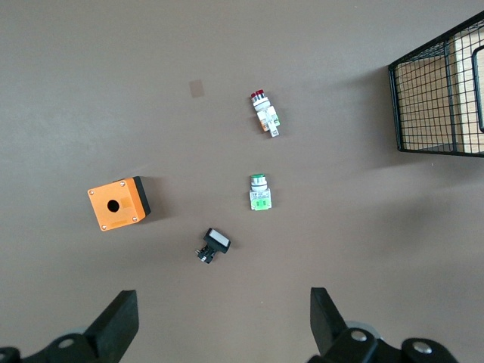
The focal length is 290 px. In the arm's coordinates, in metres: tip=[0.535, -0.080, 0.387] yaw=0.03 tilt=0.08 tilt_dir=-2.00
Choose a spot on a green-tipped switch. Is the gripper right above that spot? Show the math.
Green-tipped switch: at (260, 193)
Where the gripper would land: (246, 184)
Offset right in the image ≈ 0.027 m
Offset up in the image ≈ -0.013 m
Image right, in the arm's axes = (cos(yaw), sin(yaw)) = (cos(0.03), sin(0.03)) = (1.000, 0.030)
Image up, in the arm's axes = (-sin(yaw), cos(yaw)) = (-0.030, 1.000)
Move = offset right · image right + offset up · image up = 0.027 · (1.000, 0.030) + (-0.013) · (-0.030, 1.000) = (0.027, -0.012) m
Target = tip + move = (0.535, -0.080) + (0.027, -0.012) = (0.562, -0.092) m
Length of the move = √(0.027² + (-0.012)²) = 0.030 m
Lined up (within 0.02 m)? 0.030 ≥ 0.02, so no
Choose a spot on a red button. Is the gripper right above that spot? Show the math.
Red button: at (265, 113)
Where the gripper would land: (246, 184)
Offset right in the image ≈ 0.036 m
Offset up in the image ≈ 0.126 m
Image right, in the arm's axes = (cos(yaw), sin(yaw)) = (cos(0.03), sin(0.03)) = (1.000, 0.030)
Image up, in the arm's axes = (-sin(yaw), cos(yaw)) = (-0.030, 1.000)
Move = offset right · image right + offset up · image up = 0.036 · (1.000, 0.030) + 0.126 · (-0.030, 1.000) = (0.032, 0.127) m
Target = tip + move = (0.535, -0.080) + (0.032, 0.127) = (0.567, 0.047) m
Length of the move = √(0.032² + 0.127²) = 0.131 m
Lined up (within 0.02 m)? 0.131 ≥ 0.02, so no
